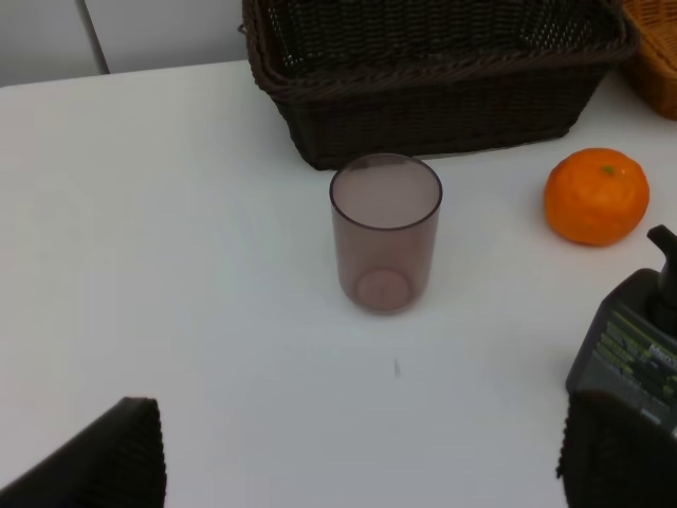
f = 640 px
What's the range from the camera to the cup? 37.6 cm
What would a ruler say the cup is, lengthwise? 11.2 cm
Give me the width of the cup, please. 6.4 cm
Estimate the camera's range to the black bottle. 33.8 cm
